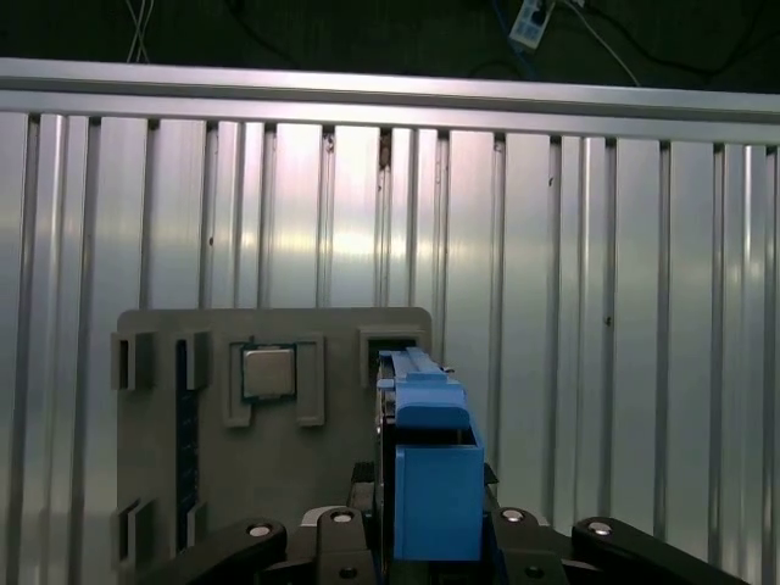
**Question:** From the camera's view, which side of the small square silver chip at (x=269, y=372) faces away from the disk, right or left, so a sideways reach there won't hit the disk?
**Answer:** left

**Question:** To push the small square silver chip at (x=269, y=372) away from the disk, should I put my hand on the right or left side of the small square silver chip at (x=269, y=372), as seen from the camera?
**Answer:** right

